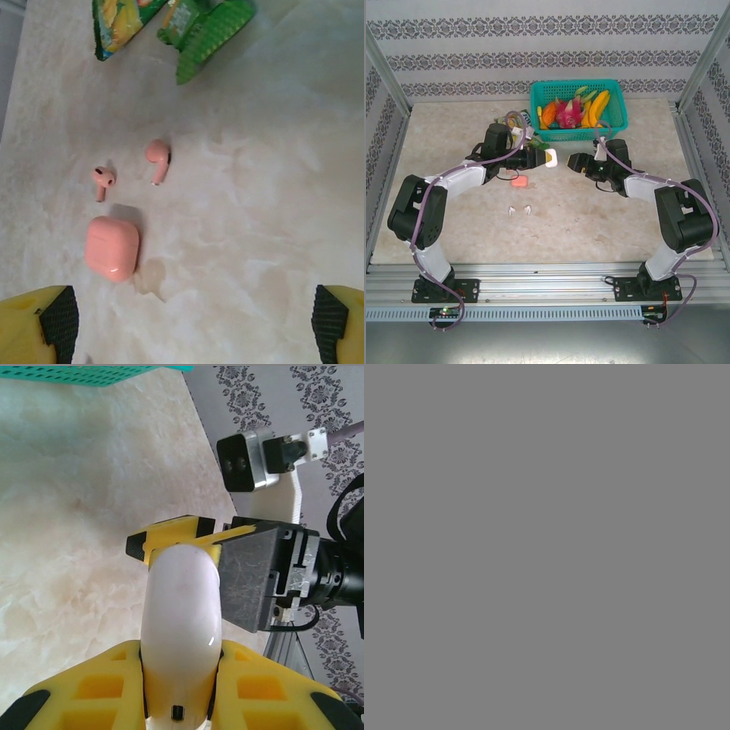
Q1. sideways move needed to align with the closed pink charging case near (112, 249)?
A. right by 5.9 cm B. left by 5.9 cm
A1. B. left by 5.9 cm

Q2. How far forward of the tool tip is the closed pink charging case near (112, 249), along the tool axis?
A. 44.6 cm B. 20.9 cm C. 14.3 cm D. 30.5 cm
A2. C. 14.3 cm

